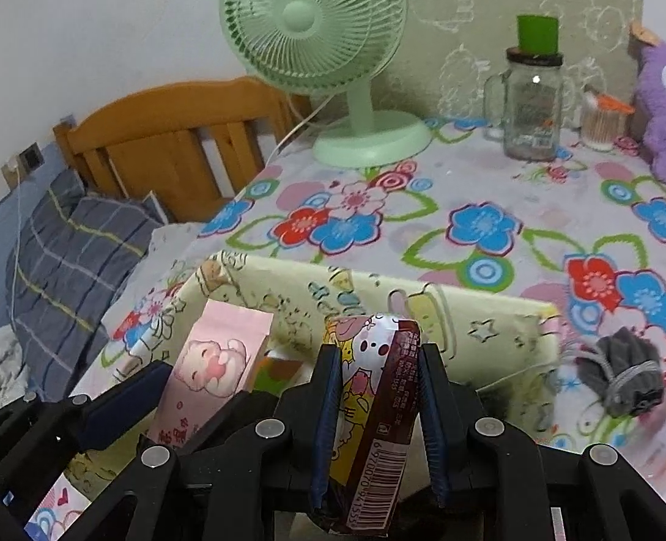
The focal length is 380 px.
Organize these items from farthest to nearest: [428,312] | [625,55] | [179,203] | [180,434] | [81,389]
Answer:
[179,203] > [625,55] > [81,389] > [428,312] > [180,434]

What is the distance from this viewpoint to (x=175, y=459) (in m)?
0.071

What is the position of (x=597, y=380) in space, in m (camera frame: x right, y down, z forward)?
(0.164, 0.072, 0.187)

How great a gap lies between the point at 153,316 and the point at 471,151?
43.3cm

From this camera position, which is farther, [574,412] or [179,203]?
[179,203]

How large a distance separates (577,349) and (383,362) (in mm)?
194

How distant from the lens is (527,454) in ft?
0.211

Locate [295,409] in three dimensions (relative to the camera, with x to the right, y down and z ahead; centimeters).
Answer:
(-1.0, 3.5, 9.0)

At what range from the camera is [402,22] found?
1.070 feet

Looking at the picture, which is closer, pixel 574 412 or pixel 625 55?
pixel 574 412

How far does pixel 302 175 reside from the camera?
49.6 cm

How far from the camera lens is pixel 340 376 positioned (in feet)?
0.367

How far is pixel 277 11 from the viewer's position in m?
0.321

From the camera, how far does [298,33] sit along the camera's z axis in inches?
13.17

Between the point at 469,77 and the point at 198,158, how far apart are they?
60.6cm

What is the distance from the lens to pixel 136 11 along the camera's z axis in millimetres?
606

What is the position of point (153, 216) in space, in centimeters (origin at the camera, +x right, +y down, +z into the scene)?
(-48.2, -13.8, 91.7)

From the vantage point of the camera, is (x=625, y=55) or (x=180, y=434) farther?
(x=625, y=55)

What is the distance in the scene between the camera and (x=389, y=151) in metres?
0.470

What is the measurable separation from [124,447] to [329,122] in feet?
1.928

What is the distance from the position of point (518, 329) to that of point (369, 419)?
9.0 cm

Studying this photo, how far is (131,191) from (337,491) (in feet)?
3.665

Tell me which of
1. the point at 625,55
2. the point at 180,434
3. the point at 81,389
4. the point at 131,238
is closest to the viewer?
the point at 180,434
